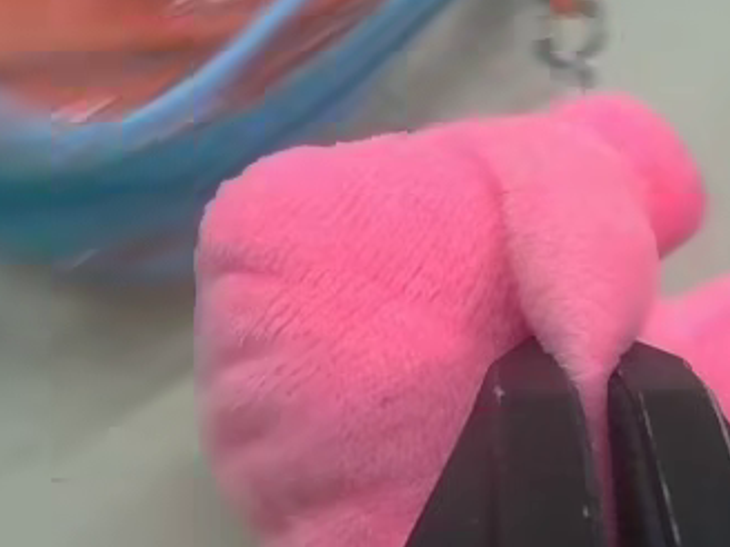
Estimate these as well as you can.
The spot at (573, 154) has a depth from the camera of 107 mm.
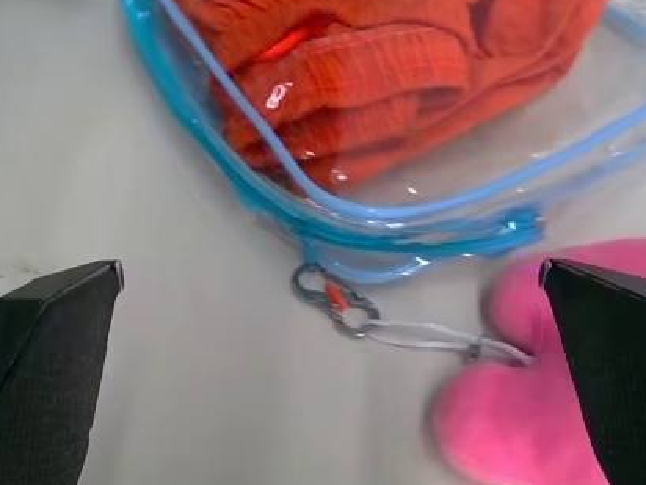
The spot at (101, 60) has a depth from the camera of 303 mm.
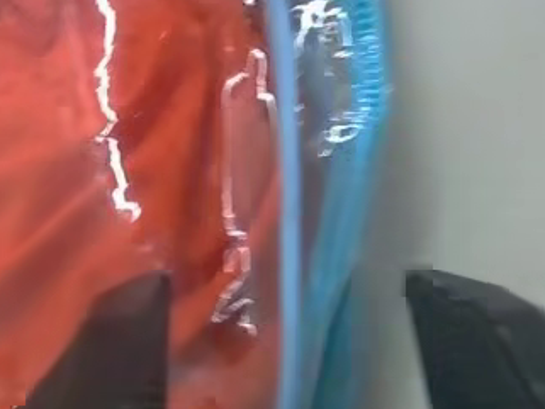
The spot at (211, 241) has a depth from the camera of 140 mm.
